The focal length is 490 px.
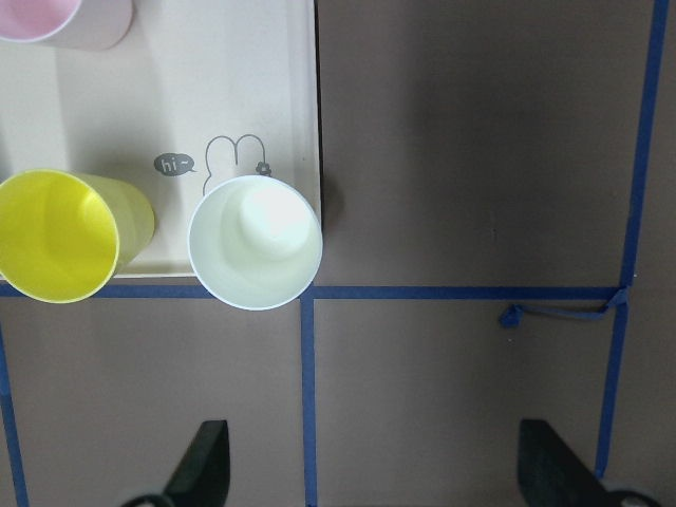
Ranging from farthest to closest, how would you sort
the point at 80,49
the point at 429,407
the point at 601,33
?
the point at 429,407 > the point at 601,33 > the point at 80,49

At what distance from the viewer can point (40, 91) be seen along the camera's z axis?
1.098 feet

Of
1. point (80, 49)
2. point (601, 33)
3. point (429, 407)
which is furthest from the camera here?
point (429, 407)

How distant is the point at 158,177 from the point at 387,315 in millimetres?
195

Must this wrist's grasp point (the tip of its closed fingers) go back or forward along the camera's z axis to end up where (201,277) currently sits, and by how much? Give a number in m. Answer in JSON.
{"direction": "forward", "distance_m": 0.119}

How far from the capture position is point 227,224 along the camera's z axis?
337 millimetres

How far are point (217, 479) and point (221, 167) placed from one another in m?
0.254

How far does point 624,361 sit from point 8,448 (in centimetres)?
49.7

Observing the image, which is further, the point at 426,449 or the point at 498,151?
the point at 426,449

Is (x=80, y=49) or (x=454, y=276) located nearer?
(x=80, y=49)

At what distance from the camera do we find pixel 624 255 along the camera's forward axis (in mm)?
362

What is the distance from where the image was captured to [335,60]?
33.3 centimetres

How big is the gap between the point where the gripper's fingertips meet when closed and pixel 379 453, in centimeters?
26.0

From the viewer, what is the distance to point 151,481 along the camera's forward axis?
404mm

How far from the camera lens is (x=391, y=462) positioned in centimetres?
40.0

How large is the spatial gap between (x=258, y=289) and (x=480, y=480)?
0.831 feet

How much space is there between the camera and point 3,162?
34.4cm

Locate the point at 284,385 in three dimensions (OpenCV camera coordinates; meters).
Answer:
(-0.044, 0.102, 0.386)

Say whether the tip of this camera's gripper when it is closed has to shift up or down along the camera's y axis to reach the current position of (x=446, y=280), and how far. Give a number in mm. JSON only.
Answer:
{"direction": "up", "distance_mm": 39}

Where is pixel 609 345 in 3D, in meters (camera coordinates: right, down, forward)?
(0.208, 0.070, 0.378)

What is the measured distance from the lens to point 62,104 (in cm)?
33.7

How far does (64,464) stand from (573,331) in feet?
1.381

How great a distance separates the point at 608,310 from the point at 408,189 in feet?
0.589

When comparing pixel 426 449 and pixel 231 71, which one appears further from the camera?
pixel 426 449

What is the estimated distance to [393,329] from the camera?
0.375 meters

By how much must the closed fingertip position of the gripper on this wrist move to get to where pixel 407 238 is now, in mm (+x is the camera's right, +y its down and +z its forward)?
(36, -70, 199)

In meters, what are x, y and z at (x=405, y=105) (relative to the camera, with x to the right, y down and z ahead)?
(0.044, -0.104, 0.339)
